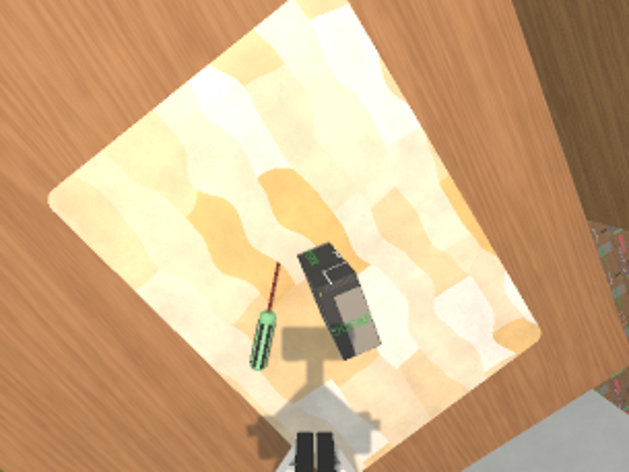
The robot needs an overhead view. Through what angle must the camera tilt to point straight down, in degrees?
18
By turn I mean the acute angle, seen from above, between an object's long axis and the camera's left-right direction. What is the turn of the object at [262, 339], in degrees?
78
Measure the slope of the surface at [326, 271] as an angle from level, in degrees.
90
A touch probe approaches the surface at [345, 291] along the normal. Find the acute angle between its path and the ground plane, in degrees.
89
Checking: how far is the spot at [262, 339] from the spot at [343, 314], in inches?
4.6
